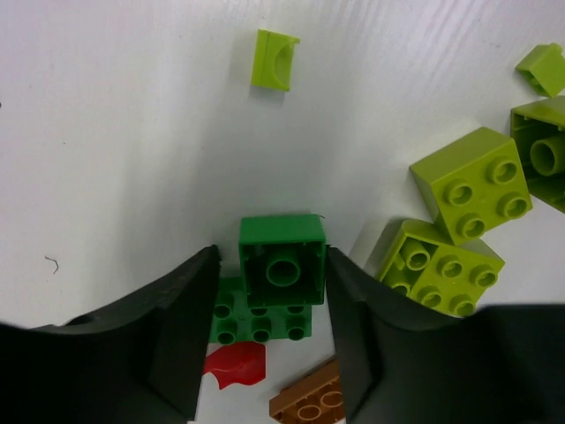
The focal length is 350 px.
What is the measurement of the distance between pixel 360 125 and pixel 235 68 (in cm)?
5.0

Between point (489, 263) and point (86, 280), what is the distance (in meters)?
0.172

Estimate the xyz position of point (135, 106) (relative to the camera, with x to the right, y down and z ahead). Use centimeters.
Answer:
(-5.3, -3.8, 12.2)

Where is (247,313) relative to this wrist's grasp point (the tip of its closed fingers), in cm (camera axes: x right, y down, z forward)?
(-1.0, 2.7, 0.6)

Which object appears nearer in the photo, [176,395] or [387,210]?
[176,395]

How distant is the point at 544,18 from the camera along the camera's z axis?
0.384ft

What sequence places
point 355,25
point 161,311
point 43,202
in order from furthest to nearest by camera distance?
point 43,202 > point 355,25 > point 161,311

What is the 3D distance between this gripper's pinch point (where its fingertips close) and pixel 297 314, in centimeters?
2.9

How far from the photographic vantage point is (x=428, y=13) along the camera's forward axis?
114mm

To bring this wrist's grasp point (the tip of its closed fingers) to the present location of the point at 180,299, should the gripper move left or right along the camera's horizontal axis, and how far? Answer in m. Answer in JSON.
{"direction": "left", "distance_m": 0.021}

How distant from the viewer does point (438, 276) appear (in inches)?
5.54

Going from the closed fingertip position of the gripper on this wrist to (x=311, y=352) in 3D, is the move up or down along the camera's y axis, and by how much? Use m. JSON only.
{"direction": "down", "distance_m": 0.056}

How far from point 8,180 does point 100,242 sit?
0.040 metres

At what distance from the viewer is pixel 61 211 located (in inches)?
5.45

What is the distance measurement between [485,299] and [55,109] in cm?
20.5

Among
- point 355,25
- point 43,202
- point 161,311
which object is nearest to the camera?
point 161,311

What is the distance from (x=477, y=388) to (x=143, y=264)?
0.141 metres

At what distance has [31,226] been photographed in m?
0.140

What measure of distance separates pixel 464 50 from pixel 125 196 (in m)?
0.137

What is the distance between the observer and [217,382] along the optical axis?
189mm

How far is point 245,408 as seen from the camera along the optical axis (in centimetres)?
20.0

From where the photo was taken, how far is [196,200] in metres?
0.140

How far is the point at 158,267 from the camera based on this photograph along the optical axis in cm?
15.3

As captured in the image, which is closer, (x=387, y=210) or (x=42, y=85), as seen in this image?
(x=42, y=85)

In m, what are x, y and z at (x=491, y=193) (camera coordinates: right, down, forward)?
(0.075, -0.007, 0.125)

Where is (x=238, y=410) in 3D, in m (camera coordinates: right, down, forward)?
(-0.027, 0.115, 0.200)
